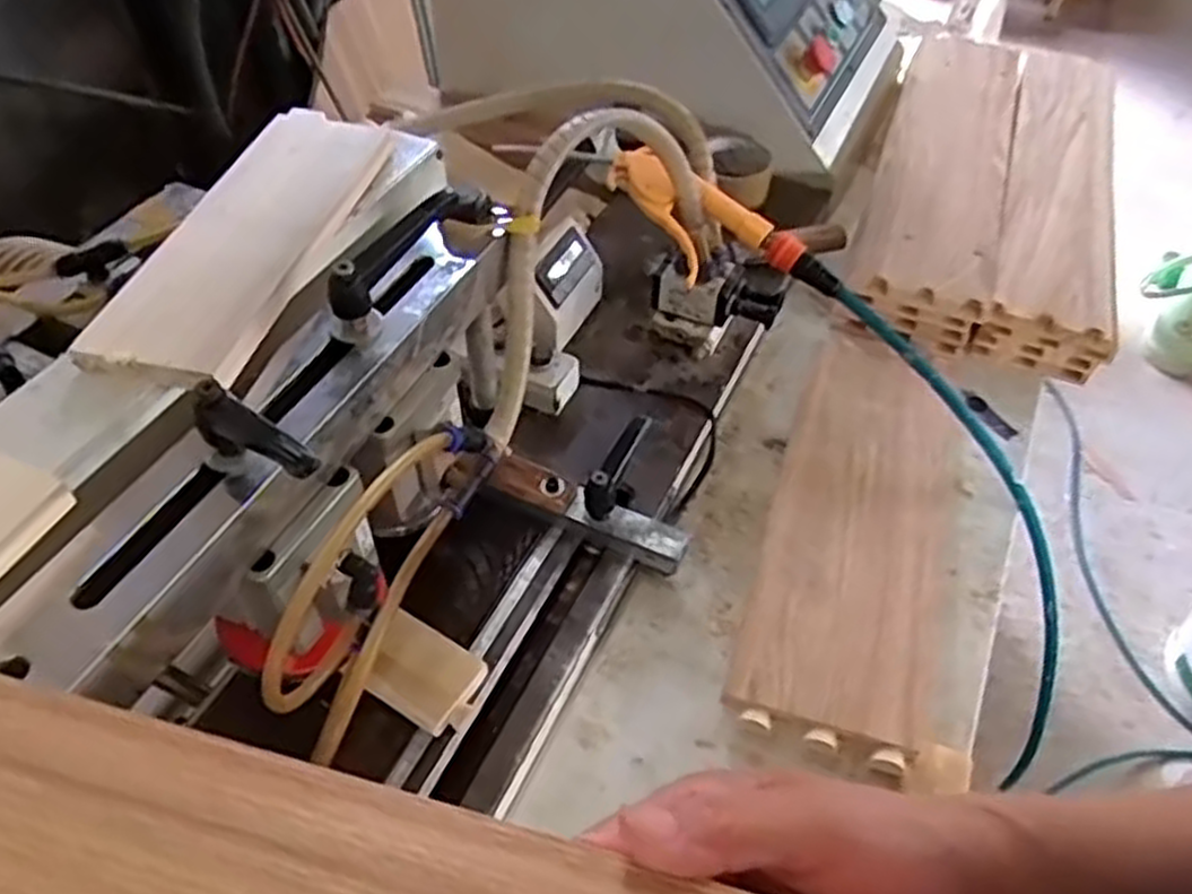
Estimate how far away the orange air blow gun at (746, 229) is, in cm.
65.8
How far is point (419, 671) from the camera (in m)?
0.533
